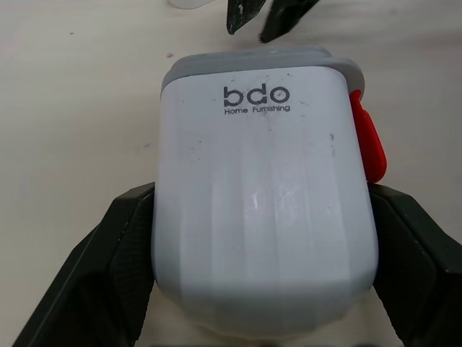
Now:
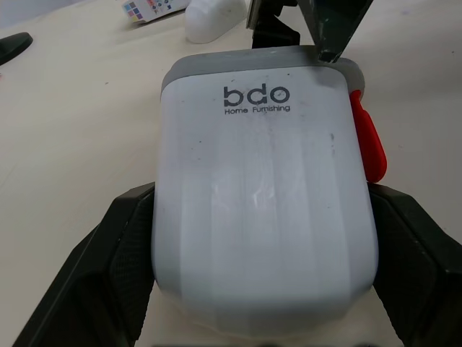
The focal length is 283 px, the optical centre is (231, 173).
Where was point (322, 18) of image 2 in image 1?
moved
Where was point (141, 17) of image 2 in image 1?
out of view
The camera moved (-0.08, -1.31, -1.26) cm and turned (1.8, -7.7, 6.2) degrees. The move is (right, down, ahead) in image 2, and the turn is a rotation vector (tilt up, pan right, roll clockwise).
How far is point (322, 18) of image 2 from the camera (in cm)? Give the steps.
Match in image 1: it moved, so can't triangulate
Estimated depth ≈ 8.0 cm
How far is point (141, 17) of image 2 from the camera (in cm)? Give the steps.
Match in image 1: out of view, so can't triangulate
Estimated depth ≈ 32.6 cm
